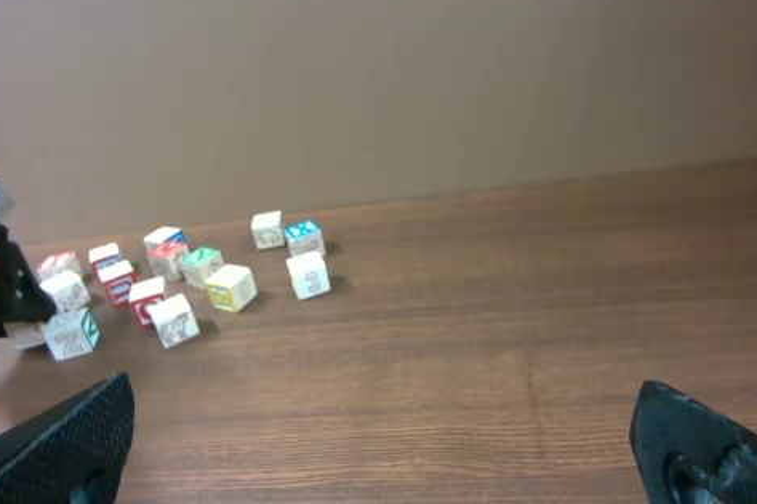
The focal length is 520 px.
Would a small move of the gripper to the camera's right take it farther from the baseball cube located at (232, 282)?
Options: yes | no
yes
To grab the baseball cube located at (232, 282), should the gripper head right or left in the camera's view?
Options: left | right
left
